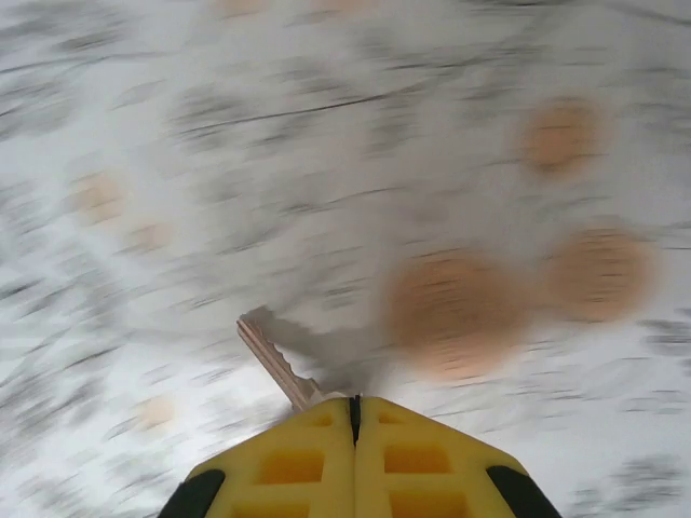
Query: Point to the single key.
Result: x=272, y=362
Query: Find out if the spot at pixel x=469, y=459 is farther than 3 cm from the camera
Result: Yes.
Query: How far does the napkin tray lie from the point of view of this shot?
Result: No napkin tray in this image.
